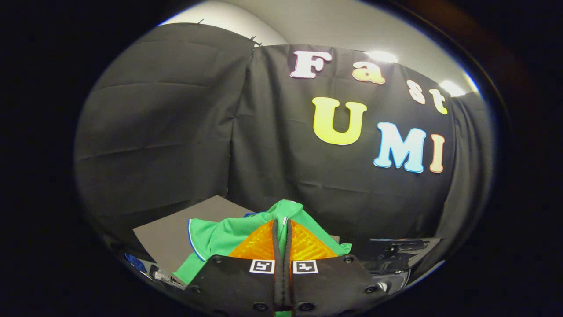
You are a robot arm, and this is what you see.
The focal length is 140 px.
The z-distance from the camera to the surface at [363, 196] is 73.4 centimeters.
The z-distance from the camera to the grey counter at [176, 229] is 23.1 centimeters.
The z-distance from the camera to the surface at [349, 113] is 72.9 centimeters.
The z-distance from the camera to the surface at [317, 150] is 79.8 centimeters.
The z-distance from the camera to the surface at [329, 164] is 78.6 centimeters.
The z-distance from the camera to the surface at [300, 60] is 72.2 centimeters.
